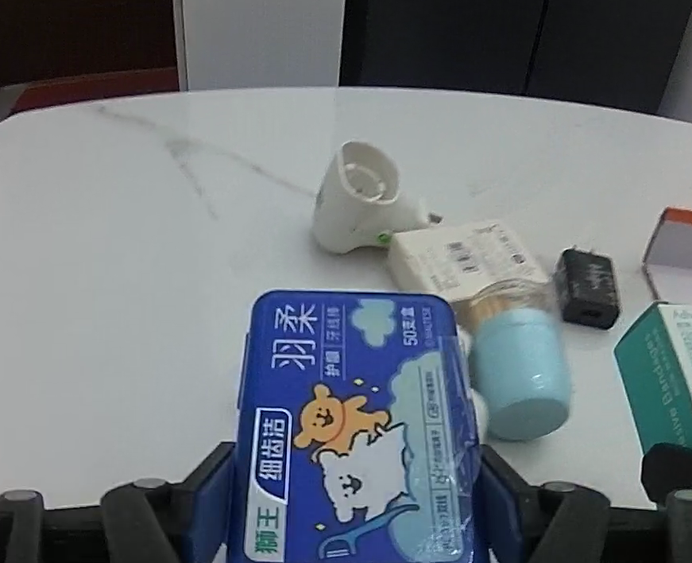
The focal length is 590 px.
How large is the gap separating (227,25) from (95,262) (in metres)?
0.96

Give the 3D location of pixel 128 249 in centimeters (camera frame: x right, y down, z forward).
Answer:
(-13.5, -2.1, 35.2)

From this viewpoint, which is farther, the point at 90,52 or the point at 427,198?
the point at 90,52

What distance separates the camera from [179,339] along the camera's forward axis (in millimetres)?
305

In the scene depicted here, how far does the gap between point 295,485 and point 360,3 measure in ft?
4.02

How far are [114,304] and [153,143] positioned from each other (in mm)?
173

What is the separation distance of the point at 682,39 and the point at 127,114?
1438 millimetres

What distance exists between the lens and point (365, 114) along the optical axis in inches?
19.30

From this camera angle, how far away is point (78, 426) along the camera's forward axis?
0.26m

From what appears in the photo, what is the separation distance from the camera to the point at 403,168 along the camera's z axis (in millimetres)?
434

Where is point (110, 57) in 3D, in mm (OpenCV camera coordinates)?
(-867, -836, 1968)

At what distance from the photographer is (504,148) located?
1.549 ft

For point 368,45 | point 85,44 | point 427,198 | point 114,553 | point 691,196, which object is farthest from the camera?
point 85,44

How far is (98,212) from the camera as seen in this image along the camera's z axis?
0.38 metres

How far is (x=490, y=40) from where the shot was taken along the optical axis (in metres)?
1.25

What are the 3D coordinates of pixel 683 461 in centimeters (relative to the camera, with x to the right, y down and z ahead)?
(10.1, 5.2, 15.1)

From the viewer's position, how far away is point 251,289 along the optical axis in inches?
13.18

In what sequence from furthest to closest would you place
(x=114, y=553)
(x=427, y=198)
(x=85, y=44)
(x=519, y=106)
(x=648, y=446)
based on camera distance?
1. (x=85, y=44)
2. (x=519, y=106)
3. (x=427, y=198)
4. (x=648, y=446)
5. (x=114, y=553)

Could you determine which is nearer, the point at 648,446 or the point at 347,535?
the point at 347,535

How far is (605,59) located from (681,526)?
1.47 m

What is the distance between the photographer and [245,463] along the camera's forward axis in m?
0.13

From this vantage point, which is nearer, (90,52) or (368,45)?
(368,45)

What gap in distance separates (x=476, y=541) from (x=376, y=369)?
5.0cm
